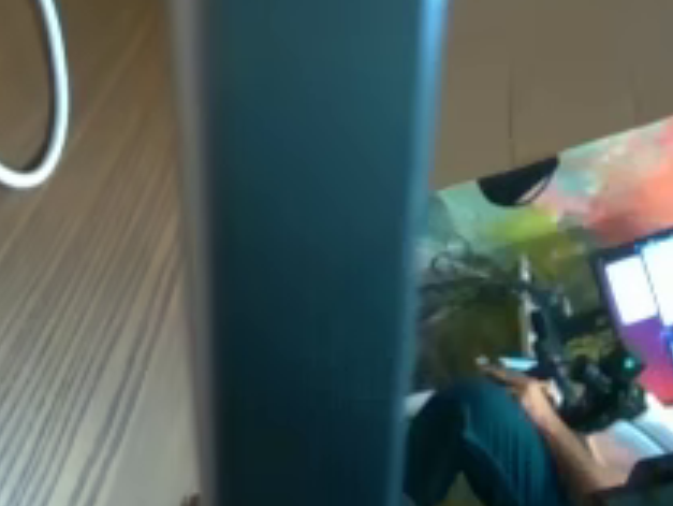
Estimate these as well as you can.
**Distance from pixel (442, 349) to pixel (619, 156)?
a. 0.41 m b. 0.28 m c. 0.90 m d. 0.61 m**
d. 0.61 m

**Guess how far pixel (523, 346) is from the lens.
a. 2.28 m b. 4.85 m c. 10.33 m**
a. 2.28 m

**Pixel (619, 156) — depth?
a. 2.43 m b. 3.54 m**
a. 2.43 m

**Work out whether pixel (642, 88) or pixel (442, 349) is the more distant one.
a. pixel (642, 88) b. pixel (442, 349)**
b. pixel (442, 349)

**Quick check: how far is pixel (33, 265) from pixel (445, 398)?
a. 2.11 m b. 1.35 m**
b. 1.35 m

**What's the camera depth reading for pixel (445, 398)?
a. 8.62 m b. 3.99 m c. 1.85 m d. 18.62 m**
c. 1.85 m

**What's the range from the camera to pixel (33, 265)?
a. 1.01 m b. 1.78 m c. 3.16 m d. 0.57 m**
d. 0.57 m

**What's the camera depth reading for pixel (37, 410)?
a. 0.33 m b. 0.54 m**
b. 0.54 m

